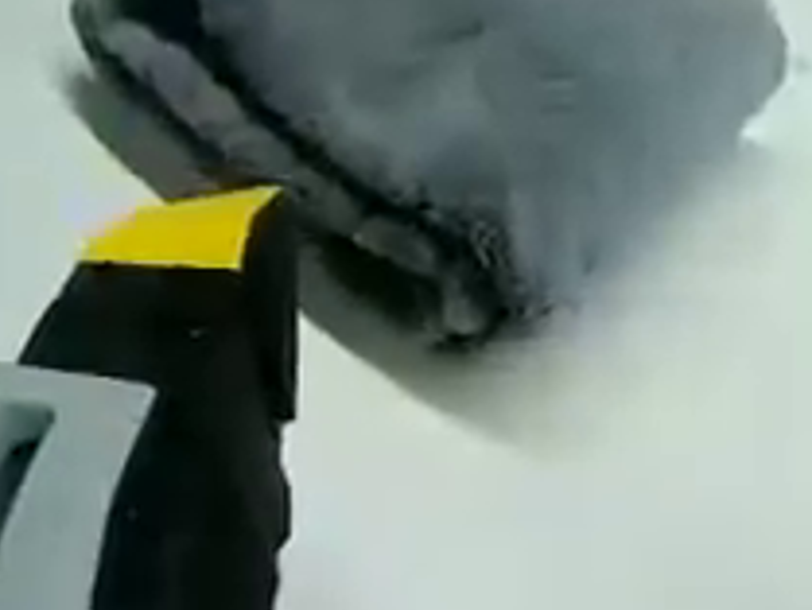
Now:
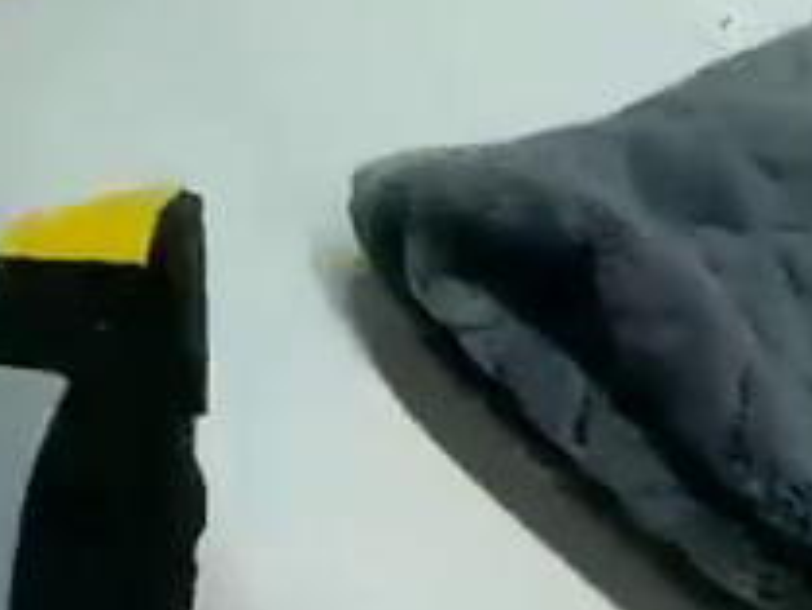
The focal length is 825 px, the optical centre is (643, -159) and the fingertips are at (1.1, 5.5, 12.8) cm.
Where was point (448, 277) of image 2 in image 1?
[117, 20]
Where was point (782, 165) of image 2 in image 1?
out of view
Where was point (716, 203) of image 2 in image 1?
out of view
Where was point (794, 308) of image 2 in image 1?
[358, 27]
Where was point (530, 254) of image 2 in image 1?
out of view
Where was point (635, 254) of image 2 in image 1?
out of view
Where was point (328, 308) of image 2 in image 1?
[64, 108]
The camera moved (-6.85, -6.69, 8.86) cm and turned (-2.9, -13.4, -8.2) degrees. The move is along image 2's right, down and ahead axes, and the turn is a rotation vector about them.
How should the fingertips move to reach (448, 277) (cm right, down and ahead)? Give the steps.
Match in image 1: (117, 20)
Lens distortion: too large to triangulate
Depth ≈ 15.4 cm
Right of the camera ≈ -4.1 cm
Down from the camera ≈ 9.3 cm
From the fingertips = (right, down, depth) − fingertips = (-4.1, 9.3, 15.4) − (1.1, 5.5, 12.8) = (-5.2, 3.8, 2.6) cm
Would the fingertips close on that exact spot? no
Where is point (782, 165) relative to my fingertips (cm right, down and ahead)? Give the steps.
Match in image 1: out of view, so can't triangulate
Depth ≈ 19.6 cm
Right of the camera ≈ 3.5 cm
Down from the camera ≈ 8.2 cm
From the fingertips = (right, down, depth) − fingertips = (3.5, 8.2, 19.6) − (1.1, 5.5, 12.8) = (2.4, 2.7, 6.8) cm
Would the fingertips close on that exact spot? no
